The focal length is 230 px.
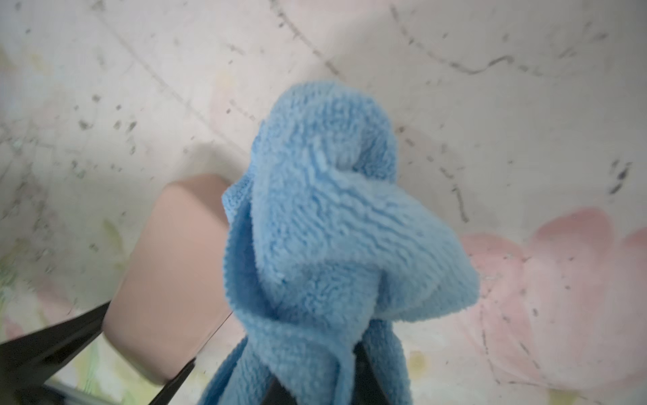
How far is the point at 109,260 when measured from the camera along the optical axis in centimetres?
19.9

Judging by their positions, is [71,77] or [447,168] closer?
[447,168]

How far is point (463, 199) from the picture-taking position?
0.11 m

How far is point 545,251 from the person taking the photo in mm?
109

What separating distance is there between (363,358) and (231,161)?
11.9cm

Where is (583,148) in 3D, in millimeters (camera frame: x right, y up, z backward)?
(110, 20, -95)

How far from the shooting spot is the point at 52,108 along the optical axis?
16.6 cm

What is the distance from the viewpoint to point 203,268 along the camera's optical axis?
0.13m

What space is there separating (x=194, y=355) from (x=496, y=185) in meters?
0.21

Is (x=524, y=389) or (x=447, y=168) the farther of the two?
(x=524, y=389)

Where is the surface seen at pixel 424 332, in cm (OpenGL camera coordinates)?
(6.4, -7.5, -13.8)

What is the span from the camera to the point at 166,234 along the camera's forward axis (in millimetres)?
132

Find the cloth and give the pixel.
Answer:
(332,245)

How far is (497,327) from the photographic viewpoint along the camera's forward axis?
0.411 ft

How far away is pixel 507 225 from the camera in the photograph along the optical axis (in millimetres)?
110

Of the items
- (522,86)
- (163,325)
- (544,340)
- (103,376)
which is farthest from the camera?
(103,376)

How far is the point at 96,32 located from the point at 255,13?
0.11 meters
